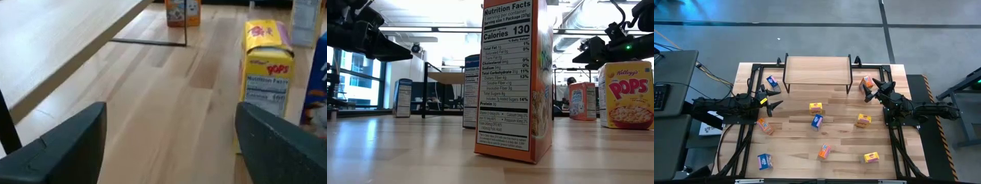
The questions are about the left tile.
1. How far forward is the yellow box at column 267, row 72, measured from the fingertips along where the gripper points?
137 millimetres.
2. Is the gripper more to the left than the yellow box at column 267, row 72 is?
Yes.
